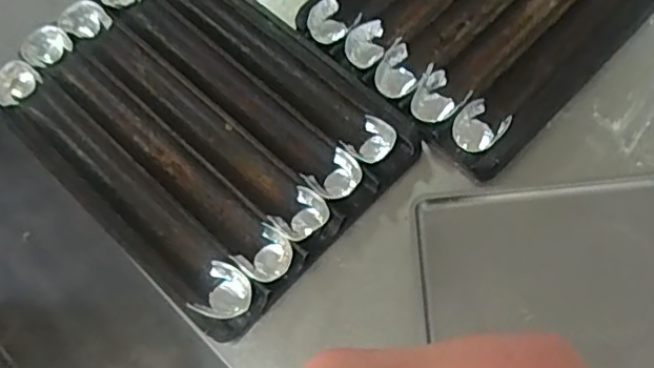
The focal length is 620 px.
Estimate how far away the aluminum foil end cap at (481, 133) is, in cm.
87.2
